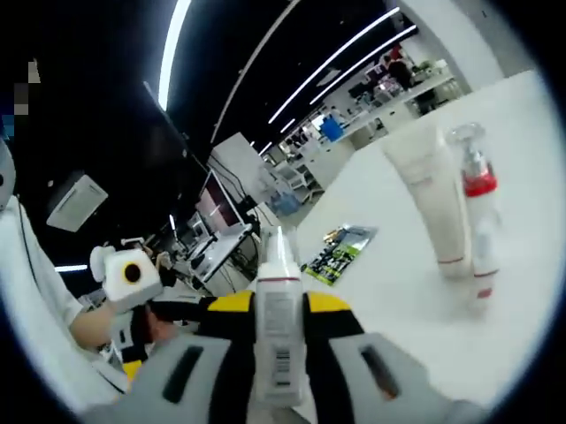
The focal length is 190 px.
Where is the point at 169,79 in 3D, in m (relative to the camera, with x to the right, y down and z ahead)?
(-1.251, -1.465, 1.398)

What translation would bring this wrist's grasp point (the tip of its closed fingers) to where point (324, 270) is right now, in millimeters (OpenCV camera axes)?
(80, 73, 246)

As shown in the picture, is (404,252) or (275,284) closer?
(275,284)

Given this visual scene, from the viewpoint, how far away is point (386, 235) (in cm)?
31.8

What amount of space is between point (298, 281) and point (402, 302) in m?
0.185

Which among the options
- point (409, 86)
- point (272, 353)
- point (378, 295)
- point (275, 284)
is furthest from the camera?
point (409, 86)

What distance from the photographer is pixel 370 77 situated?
3328 millimetres

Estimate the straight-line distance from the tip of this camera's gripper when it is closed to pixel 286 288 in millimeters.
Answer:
31

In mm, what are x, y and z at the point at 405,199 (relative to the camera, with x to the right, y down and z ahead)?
(284, -26, 355)

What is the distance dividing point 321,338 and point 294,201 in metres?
3.654

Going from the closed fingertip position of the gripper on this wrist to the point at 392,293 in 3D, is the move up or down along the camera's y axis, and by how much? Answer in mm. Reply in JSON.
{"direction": "down", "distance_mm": 62}

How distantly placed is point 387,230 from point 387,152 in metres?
0.240

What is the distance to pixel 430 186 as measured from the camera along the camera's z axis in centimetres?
12.3

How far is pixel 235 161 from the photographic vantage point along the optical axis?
4551 mm

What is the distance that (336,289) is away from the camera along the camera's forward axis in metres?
0.302

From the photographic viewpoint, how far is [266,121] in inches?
201.43

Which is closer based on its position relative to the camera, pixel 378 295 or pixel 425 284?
pixel 425 284

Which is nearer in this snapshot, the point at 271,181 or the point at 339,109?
the point at 271,181

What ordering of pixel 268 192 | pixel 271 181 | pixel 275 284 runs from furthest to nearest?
pixel 268 192
pixel 271 181
pixel 275 284

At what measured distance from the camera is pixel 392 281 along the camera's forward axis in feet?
0.743

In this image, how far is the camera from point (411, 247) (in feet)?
0.802

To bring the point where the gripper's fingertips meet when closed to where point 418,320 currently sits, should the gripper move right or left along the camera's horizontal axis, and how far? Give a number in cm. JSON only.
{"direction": "right", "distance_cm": 15.0}

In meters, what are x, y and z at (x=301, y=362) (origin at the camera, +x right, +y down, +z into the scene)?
(0.011, 0.084, 0.076)

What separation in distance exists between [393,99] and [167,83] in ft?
10.387

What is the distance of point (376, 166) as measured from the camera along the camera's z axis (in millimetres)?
647

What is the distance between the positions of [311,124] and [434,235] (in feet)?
18.858

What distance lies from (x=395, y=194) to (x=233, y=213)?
0.528 meters
